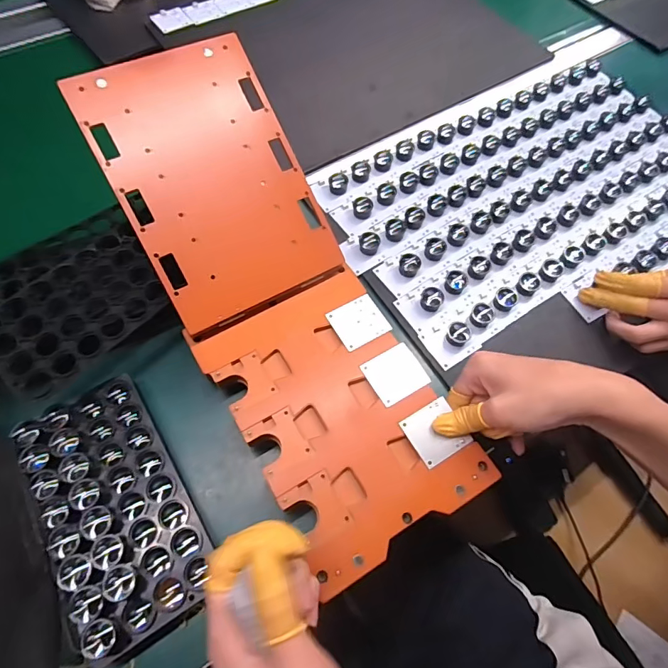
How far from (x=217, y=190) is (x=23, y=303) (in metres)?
0.195

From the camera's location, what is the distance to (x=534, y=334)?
0.441 metres

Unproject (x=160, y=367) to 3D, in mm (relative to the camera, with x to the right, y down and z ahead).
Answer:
(-167, 32, 422)

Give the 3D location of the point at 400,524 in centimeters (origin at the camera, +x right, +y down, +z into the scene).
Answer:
(5.1, 14.6, 33.6)

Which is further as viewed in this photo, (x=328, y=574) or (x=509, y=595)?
(x=509, y=595)

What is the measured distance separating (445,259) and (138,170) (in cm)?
31.2

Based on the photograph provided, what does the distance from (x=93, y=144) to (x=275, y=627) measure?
37.7 cm

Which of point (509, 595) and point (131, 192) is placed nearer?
point (131, 192)

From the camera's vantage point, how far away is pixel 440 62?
645mm

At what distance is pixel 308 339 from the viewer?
1.325 ft

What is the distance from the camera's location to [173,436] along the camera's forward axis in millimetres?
396

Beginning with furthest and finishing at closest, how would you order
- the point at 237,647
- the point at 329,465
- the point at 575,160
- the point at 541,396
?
the point at 575,160 → the point at 329,465 → the point at 541,396 → the point at 237,647

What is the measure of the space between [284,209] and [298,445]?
211 mm

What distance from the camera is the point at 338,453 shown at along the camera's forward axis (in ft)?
1.180

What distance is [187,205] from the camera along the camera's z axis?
0.385 metres

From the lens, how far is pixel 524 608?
473mm

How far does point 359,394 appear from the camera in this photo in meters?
0.383

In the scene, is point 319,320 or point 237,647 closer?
point 237,647

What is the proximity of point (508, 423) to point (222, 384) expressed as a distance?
236 mm

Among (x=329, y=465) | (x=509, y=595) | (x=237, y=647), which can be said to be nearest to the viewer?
(x=237, y=647)

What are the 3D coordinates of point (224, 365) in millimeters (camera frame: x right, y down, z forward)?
(-96, 28, 388)

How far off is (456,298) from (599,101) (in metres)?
0.390

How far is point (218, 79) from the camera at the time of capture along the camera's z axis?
1.303 feet
